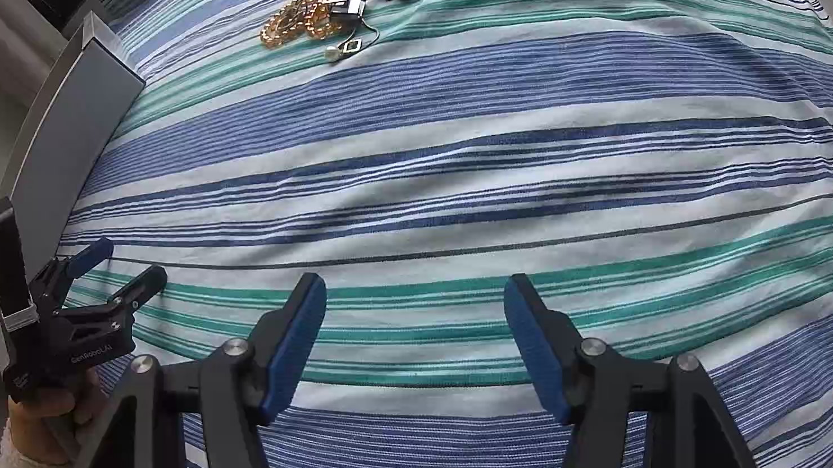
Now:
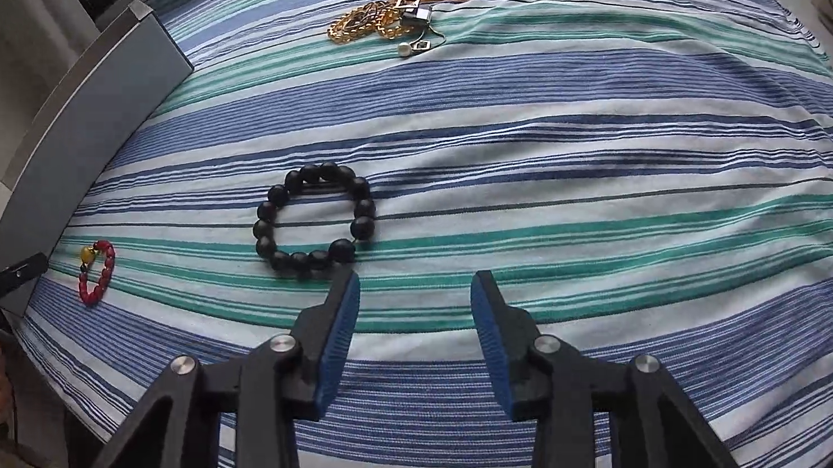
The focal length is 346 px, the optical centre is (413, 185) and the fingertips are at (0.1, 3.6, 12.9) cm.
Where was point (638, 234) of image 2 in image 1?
[585, 287]
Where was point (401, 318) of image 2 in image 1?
[326, 370]
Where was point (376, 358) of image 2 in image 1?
[307, 405]
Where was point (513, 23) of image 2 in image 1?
[457, 8]
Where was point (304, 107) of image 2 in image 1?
[235, 131]
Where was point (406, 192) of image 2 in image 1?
[327, 236]
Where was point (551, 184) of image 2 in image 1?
[483, 227]
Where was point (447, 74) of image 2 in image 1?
[376, 84]
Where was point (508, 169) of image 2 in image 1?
[432, 209]
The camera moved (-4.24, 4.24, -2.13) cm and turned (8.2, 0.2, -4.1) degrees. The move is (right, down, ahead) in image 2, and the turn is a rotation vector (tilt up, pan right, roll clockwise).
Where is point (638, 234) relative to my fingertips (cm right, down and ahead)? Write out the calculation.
In image 1: (585, 287)
Lens distortion: significant, but it mostly cancels in the depth
With the camera's turn undone = (585, 287) rotated by (-8.2, -0.2, 4.1) degrees = (583, 356)
Parallax in y = 356 - 234 = 122 px
Pixels from centre = 356 - 185 = 171 px
Depth = (focal length * move down - pixels from centre * move ahead) / parallax = (346 * 4.24 - 171 * (-2.13)) / 122 = (1467.04 - (-364.23)) / 122 = 1831.27 / 122 = 15.0 cm
Right of the camera ~ 11.7 cm
Down from the camera ~ 2.5 cm
From the fingertips = (right, down, depth) - fingertips = (11.7, 2.5, 15.0) - (0.1, 3.6, 12.9) = (11.6, -1.1, 2.1) cm
Is that point where the fingertips would close? no
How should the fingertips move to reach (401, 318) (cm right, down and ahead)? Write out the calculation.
In image 1: (326, 370)
Lens distortion: too large to triangulate
Estimated depth ~ 15.0 cm
Right of the camera ~ -0.5 cm
Down from the camera ~ 6.1 cm
From the fingertips = (right, down, depth) - fingertips = (-0.5, 6.1, 15.0) - (0.1, 3.6, 12.9) = (-0.6, 2.5, 2.1) cm
Is that point where the fingertips would close? no
